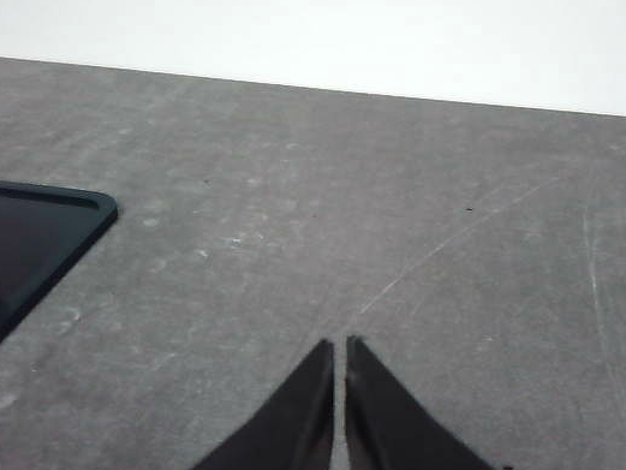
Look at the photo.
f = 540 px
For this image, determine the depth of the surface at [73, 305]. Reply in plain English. From the lens, the surface at [73, 305] is about 33.1 cm away.
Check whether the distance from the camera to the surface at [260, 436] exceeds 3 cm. Yes
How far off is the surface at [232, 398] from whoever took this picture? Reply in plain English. The image puts the surface at [232, 398] at a depth of 27.7 cm.
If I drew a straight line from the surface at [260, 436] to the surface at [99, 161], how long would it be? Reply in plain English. Between the surface at [260, 436] and the surface at [99, 161], the distance is 46.4 cm.
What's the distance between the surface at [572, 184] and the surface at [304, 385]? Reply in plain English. A straight line from the surface at [572, 184] to the surface at [304, 385] would be 47.9 cm long.
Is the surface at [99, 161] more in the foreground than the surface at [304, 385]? No
